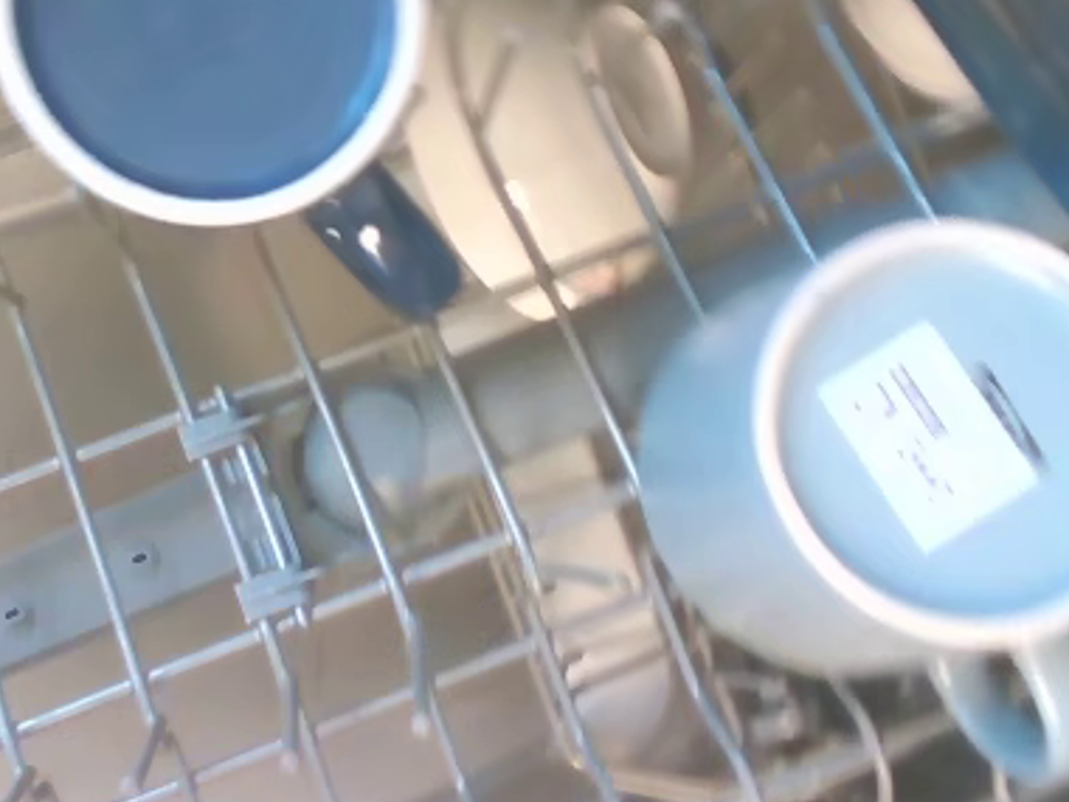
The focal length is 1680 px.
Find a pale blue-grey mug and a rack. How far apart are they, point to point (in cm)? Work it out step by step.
Pale blue-grey mug: at (921, 443), depth: about 31.2 cm
Rack: at (119, 592), depth: about 44.2 cm
Gap across the image: about 17.3 cm
Depth gap = 44.2 - 31.2 = 13.0 cm
Total distance = sqrt(gap across the image^2 + depth gap^2) = sqrt(17.3^2 + 13.0^2) = 21.6 cm
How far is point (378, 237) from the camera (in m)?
0.347
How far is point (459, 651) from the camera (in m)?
0.733
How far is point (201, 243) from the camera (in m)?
0.743
